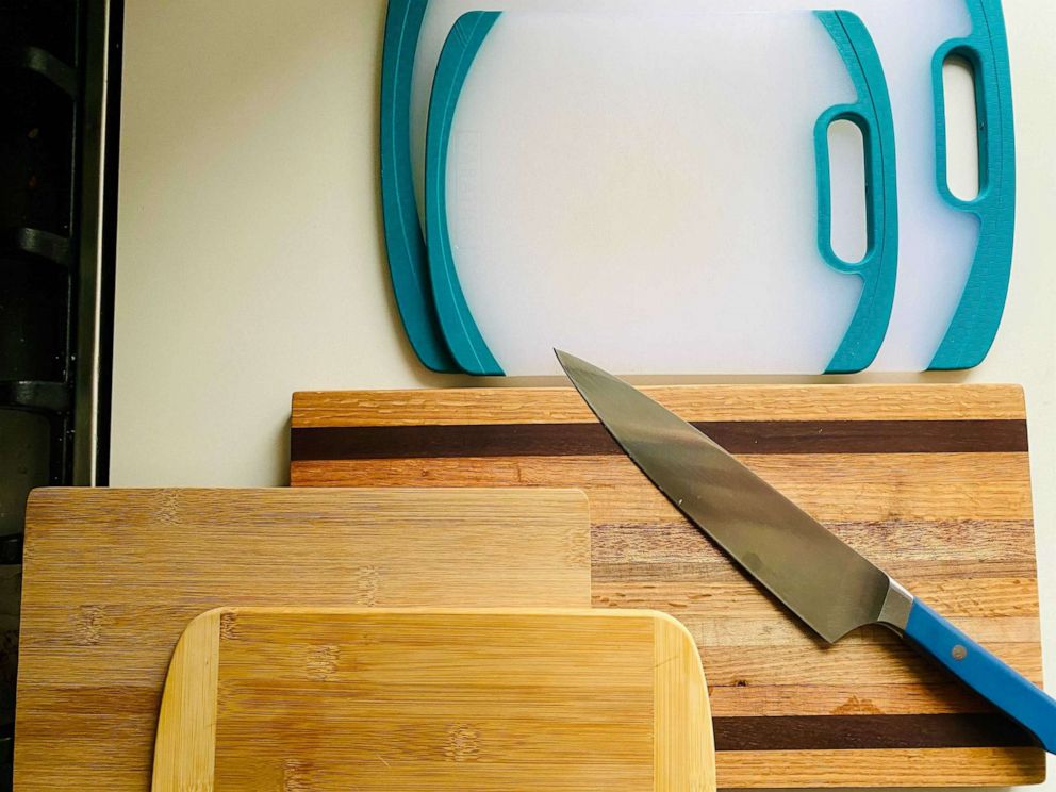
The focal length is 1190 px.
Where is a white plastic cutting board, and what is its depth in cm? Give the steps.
Position in the image: (649, 193)
Edges: (451, 145), (860, 282)
Span in the image = √((860 − 451)² + (282 − 145)²) = 431 px
True span ≈ 21.2 cm
Distance from the camera = focal length × true span ÷ span in the image = 1190 × 21.2 ÷ 431 = 58.5 cm
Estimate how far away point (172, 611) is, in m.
0.510
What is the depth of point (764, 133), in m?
0.586
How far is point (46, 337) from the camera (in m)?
0.583
